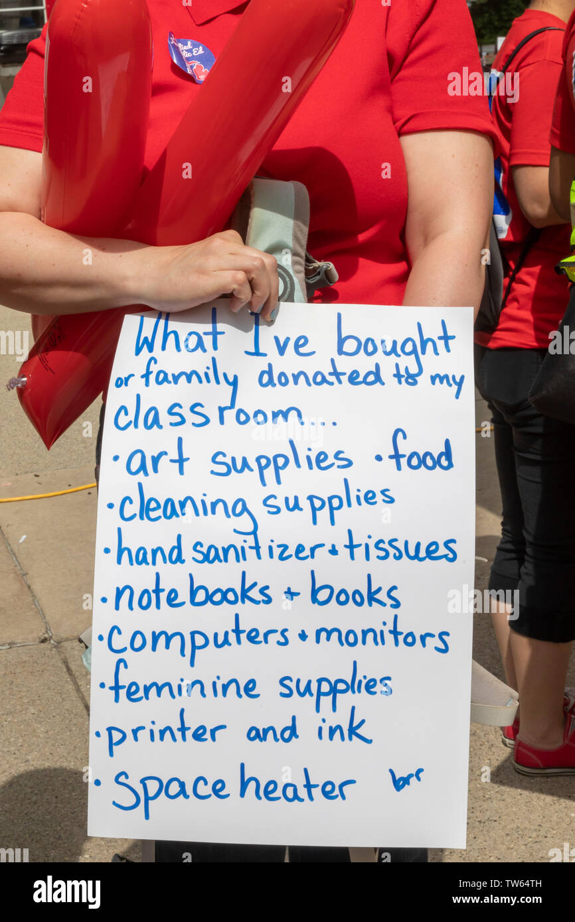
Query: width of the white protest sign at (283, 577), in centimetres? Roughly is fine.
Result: 49 centimetres.
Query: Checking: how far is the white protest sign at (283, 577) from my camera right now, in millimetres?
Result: 1784 millimetres.
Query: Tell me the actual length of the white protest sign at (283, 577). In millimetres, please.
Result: 700 millimetres.
